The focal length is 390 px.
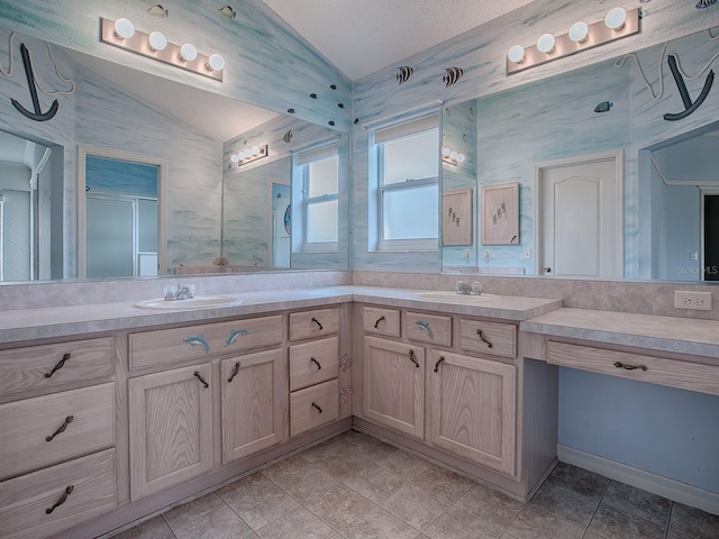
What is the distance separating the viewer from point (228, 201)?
2.33m

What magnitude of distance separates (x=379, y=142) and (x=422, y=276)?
1.11 m

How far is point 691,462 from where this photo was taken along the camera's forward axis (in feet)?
5.52

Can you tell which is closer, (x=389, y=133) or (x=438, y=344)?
(x=438, y=344)

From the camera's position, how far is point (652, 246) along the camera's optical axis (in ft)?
5.70

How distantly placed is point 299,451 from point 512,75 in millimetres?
2446

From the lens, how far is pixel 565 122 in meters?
2.00

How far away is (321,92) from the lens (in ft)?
9.44

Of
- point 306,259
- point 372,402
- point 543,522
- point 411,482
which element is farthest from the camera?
point 306,259

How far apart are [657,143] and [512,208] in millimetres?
685

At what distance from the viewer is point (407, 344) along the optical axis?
2.08m

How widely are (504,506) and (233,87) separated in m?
2.67

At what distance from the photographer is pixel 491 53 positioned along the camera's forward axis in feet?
7.50

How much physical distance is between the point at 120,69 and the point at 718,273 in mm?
2899

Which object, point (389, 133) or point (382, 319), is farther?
point (389, 133)

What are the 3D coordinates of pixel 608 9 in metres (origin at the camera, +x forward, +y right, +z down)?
(1.86, 1.20, -1.25)

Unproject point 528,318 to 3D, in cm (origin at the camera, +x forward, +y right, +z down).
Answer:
(166, 72, 21)

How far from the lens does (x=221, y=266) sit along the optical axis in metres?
2.32

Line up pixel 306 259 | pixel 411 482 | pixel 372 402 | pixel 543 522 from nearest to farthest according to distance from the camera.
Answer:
pixel 543 522, pixel 411 482, pixel 372 402, pixel 306 259

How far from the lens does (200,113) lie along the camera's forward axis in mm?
2221

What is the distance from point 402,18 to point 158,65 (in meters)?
1.46

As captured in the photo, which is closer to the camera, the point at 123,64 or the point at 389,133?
the point at 123,64

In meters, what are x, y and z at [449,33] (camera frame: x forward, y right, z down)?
(2.42, 0.57, -1.48)
